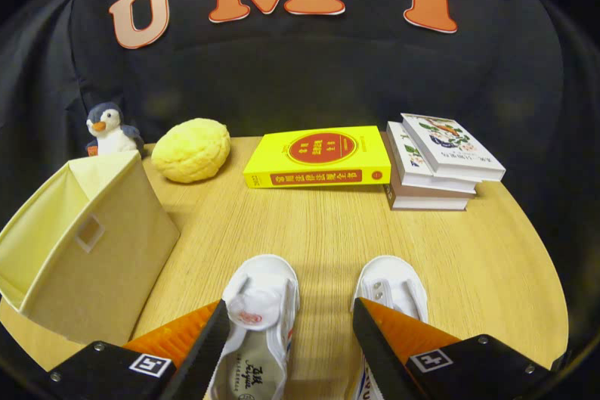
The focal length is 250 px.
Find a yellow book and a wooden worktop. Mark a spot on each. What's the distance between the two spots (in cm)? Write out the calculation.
Yellow book: at (318, 156), depth ≈ 43.2 cm
Wooden worktop: at (318, 232), depth ≈ 36.1 cm
Offset across the image ≈ 14.6 cm
Depth offset = 43.2 − 36.1 = 7.1 cm
Total distance = √(offset across the image² + depth offset²) = √(14.6² + 7.1²) = 16.2 cm
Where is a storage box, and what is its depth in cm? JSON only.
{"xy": [91, 263], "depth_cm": 18.4}
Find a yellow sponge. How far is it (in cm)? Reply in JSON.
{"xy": [190, 149], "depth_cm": 42.5}
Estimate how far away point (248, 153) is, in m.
0.587
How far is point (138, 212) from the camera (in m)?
0.266
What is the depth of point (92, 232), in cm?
18.9
